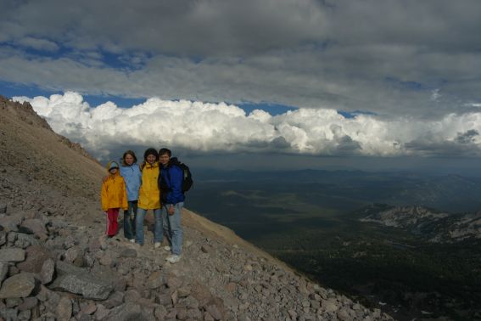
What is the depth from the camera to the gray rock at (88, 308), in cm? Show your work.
Opposite edges: (81, 313), (95, 303)
Actual span across the line of sight ~ 39.1 cm
Apparent span = sqrt((95 - 81)**2 + (313 - 303)**2) = 17 px
Focal length ~ 330 px
Depth = focal length * actual span / apparent span = 330 * 39.1 / 17 = 759.0 cm
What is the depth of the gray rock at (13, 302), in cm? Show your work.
Opposite edges: (5, 303), (22, 302)
Actual span across the line of sight ~ 35.3 cm
Apparent span = sqrt((22 - 5)**2 + (303 - 302)**2) = 17 px
Depth = focal length * actual span / apparent span = 330 * 35.3 / 17 = 685.2 cm
